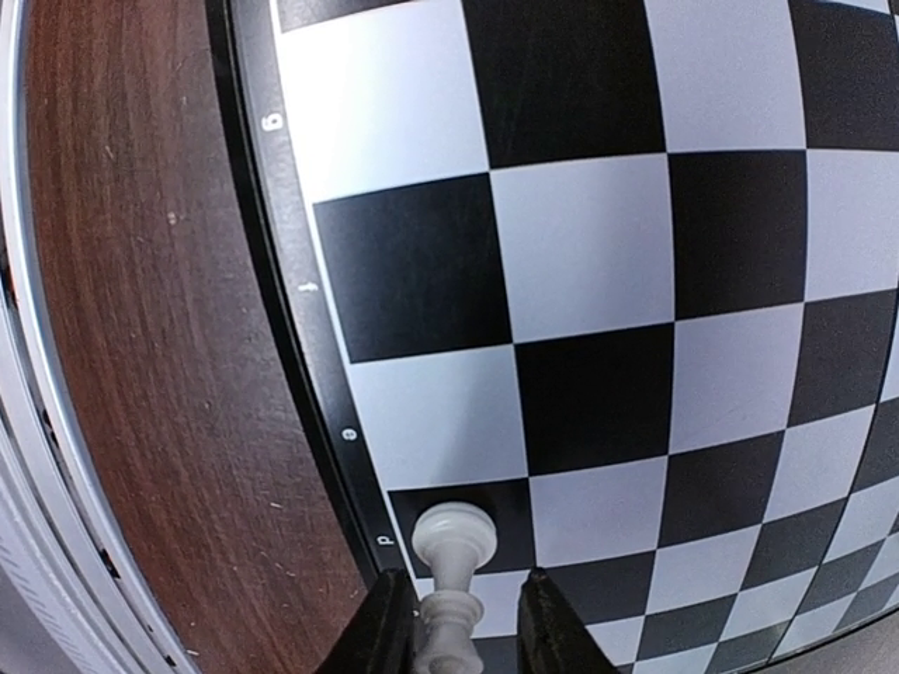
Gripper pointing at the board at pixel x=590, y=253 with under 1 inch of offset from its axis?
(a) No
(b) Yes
(a) No

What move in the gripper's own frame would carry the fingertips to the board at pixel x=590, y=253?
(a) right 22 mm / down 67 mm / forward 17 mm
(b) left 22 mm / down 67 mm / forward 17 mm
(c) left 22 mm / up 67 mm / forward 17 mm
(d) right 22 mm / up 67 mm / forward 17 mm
(d) right 22 mm / up 67 mm / forward 17 mm

